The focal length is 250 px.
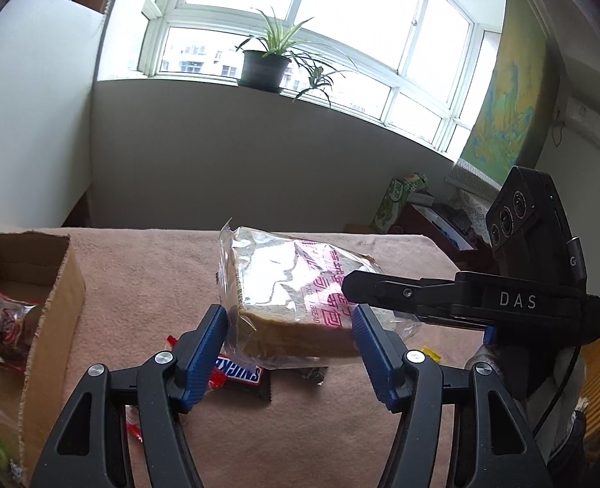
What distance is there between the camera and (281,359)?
10.6 cm

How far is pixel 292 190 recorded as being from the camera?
0.849 m

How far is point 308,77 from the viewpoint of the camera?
20.15 inches

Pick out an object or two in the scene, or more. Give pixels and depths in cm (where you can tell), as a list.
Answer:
- potted plant [264, 64]: 56.3 cm
- cardboard box [53, 298]
- wrapped snack [11, 327]

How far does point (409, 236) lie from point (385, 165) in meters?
0.521

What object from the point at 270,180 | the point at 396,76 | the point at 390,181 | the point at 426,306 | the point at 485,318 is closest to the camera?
the point at 485,318

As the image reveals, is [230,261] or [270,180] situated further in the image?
[270,180]

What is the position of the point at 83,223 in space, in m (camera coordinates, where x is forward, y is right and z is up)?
(0.576, -0.704, 0.068)

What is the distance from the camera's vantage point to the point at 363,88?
1.449m

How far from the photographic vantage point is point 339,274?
14.7cm

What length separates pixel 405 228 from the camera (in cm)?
93.7

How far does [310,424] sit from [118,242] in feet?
0.956

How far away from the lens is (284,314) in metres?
0.106

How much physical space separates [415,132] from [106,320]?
89.51 inches

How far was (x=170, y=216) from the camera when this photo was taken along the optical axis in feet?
2.399

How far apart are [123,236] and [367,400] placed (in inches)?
13.27

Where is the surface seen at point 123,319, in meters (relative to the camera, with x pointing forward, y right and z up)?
(0.180, -0.164, -0.071)

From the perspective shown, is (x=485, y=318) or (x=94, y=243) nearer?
(x=485, y=318)
